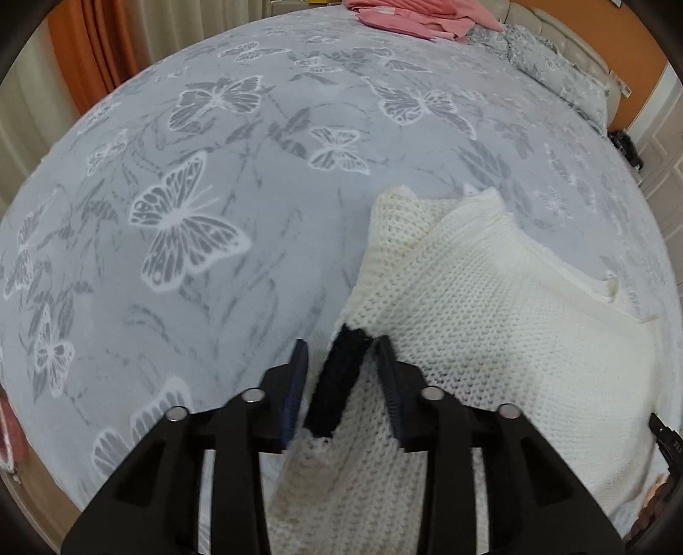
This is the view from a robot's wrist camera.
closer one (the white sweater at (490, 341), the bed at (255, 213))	the white sweater
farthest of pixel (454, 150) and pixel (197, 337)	pixel (454, 150)
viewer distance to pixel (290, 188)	182 millimeters
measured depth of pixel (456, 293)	133 millimeters
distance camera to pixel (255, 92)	243 millimeters
